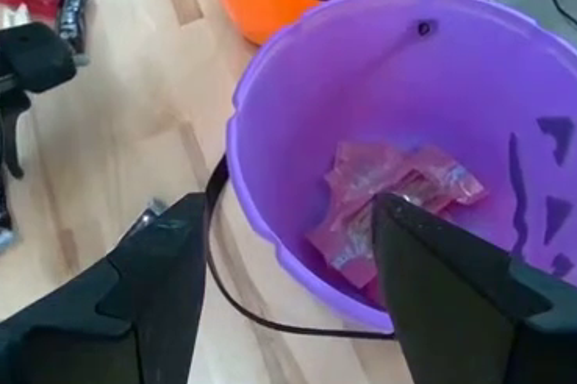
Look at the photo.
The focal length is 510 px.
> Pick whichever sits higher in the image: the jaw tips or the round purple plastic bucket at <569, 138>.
the round purple plastic bucket at <569, 138>
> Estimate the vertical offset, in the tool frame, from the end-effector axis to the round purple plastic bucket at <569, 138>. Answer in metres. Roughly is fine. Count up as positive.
-0.04
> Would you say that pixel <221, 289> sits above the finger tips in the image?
no
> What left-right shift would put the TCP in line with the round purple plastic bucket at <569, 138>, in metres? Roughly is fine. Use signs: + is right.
+0.15
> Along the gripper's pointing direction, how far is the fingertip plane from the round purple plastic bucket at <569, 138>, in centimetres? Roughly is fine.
14
